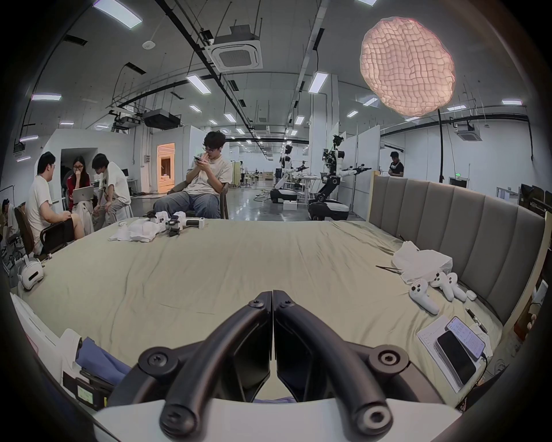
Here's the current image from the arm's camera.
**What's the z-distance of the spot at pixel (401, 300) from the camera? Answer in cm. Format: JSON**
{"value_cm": 34.7}

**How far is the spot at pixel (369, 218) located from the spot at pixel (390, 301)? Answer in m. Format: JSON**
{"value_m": 0.841}

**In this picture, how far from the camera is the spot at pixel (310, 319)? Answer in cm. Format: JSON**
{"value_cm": 6.9}

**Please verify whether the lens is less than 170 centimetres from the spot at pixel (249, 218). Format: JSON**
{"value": false}

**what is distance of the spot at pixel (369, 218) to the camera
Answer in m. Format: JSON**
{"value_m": 1.072}

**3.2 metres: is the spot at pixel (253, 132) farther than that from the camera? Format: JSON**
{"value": true}

